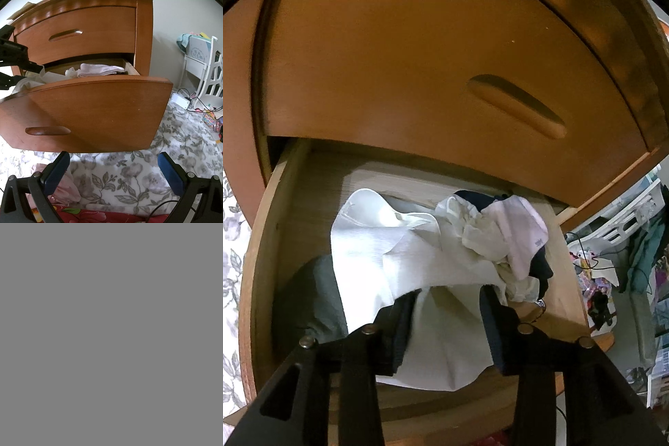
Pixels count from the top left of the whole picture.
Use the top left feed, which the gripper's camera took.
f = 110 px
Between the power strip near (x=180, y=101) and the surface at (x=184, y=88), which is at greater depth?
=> surface at (x=184, y=88)
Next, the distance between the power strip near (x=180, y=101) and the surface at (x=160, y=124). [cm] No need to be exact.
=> 23
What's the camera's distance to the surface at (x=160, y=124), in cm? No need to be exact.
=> 42
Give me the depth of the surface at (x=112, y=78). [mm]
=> 111
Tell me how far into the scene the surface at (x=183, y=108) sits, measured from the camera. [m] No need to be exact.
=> 0.50
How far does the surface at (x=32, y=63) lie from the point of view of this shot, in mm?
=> 138
